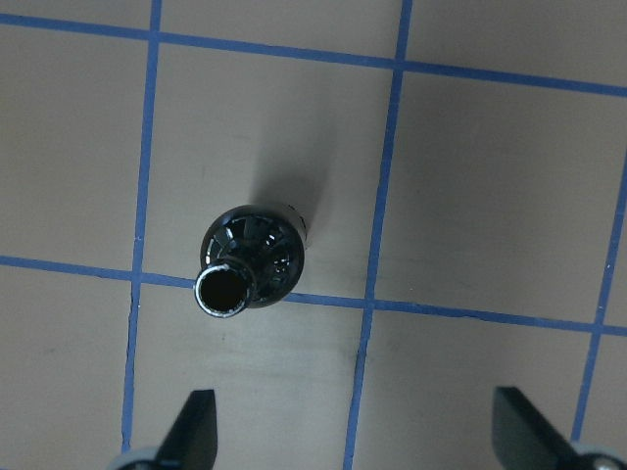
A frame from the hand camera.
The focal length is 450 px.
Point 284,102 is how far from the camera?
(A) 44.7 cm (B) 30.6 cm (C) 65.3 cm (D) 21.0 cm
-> (A)
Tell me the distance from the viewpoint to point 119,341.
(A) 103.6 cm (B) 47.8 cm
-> (B)
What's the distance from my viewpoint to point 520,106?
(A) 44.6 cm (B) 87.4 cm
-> (A)
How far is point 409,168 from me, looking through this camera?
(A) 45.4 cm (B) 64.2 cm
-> (A)
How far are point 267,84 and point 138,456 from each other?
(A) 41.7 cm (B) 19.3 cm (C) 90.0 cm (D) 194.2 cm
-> (A)
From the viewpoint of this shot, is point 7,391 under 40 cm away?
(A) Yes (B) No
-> (B)
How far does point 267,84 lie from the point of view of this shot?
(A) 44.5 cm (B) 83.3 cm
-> (A)
